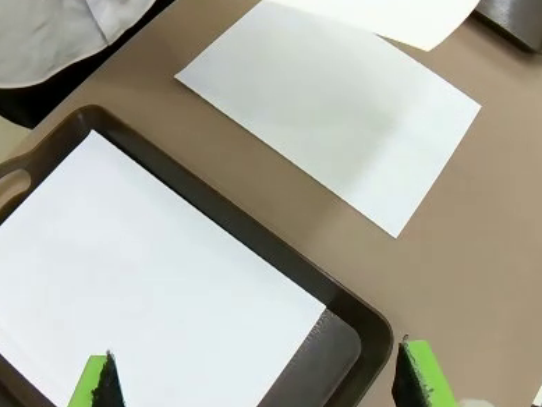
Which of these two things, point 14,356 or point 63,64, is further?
point 63,64

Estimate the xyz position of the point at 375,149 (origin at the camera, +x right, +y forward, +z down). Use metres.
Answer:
(0.112, 0.529, -0.058)

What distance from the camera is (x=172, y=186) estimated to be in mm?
487

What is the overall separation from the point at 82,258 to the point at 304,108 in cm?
28.1

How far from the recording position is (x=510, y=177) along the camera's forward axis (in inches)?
21.09

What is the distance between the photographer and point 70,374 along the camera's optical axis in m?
0.41

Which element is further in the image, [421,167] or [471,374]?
[421,167]

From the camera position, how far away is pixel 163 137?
1.683 feet

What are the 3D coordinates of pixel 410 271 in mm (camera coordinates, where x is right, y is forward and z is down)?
(138, 482, 66)

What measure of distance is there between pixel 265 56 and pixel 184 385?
1.207ft

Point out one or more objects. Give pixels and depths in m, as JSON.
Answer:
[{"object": "tray sheet", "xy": [135, 296], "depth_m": 0.445}, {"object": "table sheet", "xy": [336, 106], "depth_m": 0.546}]

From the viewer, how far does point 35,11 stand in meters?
0.50

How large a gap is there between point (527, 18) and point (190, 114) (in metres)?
0.51

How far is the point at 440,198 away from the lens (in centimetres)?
51.6

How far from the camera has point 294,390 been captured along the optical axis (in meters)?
0.43

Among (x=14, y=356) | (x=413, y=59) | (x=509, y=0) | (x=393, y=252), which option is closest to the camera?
(x=14, y=356)

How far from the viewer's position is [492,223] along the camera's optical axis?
1.675ft

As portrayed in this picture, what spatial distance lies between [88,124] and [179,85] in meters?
0.11
